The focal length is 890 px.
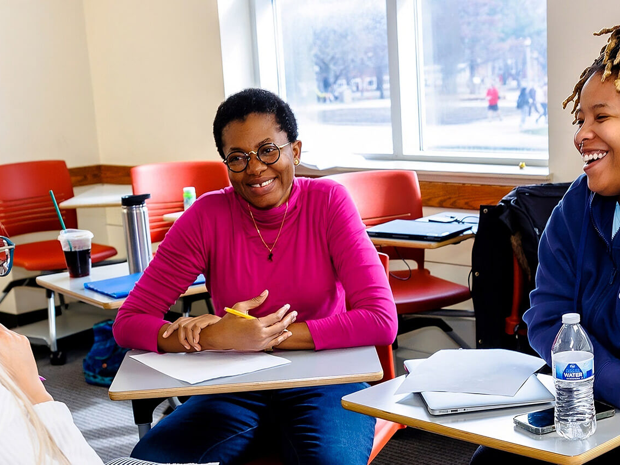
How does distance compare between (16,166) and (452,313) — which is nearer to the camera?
(452,313)

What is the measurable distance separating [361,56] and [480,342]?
2009 millimetres

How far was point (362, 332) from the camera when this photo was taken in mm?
2057

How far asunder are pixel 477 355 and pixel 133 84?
3.92m

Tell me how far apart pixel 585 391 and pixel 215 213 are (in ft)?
3.94

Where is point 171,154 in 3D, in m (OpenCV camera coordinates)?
(-0.77, -0.44, 5.18)

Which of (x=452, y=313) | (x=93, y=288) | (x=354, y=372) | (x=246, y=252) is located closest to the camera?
(x=354, y=372)

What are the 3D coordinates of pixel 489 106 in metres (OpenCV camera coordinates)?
(0.84, -0.59, 4.13)

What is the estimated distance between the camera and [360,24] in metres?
4.53

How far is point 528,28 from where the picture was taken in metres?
3.88

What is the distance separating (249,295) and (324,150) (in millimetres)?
2615

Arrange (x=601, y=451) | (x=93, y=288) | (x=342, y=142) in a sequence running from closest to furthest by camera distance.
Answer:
(x=601, y=451)
(x=93, y=288)
(x=342, y=142)

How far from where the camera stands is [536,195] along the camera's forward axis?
112 inches

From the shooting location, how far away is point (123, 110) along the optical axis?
5.40 metres

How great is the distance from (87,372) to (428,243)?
1833mm

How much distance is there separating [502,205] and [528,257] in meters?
0.19

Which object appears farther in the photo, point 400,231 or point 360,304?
point 400,231

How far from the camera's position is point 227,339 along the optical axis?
2.02m

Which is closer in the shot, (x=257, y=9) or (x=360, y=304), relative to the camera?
(x=360, y=304)

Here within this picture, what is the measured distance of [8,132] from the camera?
518 cm

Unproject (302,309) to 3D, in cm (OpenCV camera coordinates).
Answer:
(-2, 20, 230)

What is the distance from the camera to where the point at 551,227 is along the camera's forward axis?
1.94m

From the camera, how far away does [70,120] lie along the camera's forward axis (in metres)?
5.45
